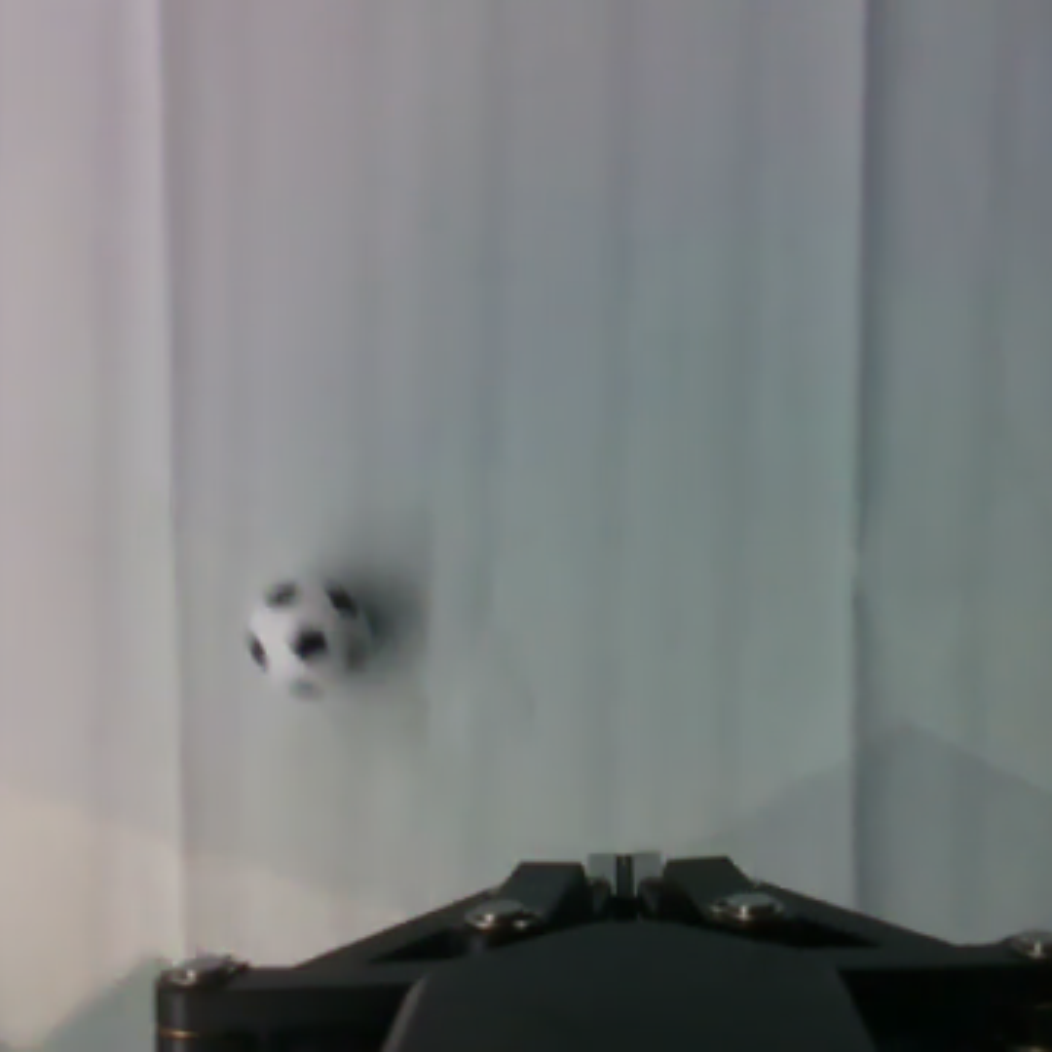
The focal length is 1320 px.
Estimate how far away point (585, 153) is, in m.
0.419
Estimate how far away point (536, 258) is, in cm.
42.0
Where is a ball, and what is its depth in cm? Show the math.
Location: (311, 629)
Opposite edges: (266, 675), (349, 593)
Span in the image = √((349 - 266)² + (675 - 593)²) = 117 px
True span ≈ 3.4 cm
Depth = focal length · true span / span in the image = 1320 · 3.4 / 117 = 38.4 cm
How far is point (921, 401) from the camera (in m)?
0.426
